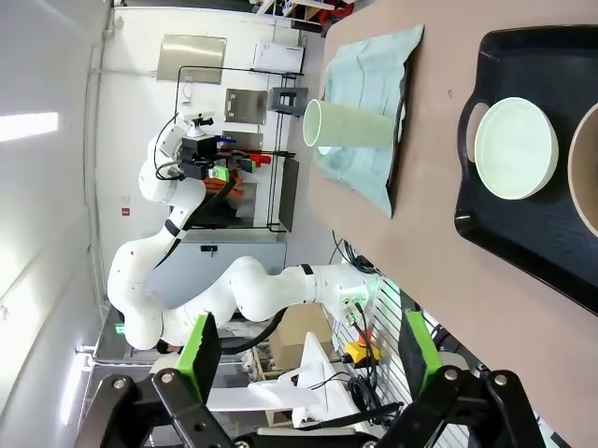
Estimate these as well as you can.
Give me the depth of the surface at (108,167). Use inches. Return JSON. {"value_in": 153.2}
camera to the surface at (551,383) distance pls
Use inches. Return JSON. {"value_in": 11.5}
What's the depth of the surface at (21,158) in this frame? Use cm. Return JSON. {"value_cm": 220.7}
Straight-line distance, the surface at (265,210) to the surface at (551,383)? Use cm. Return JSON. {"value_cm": 434.2}
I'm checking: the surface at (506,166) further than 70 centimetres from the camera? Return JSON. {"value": false}
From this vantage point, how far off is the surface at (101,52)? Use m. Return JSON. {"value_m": 3.317}
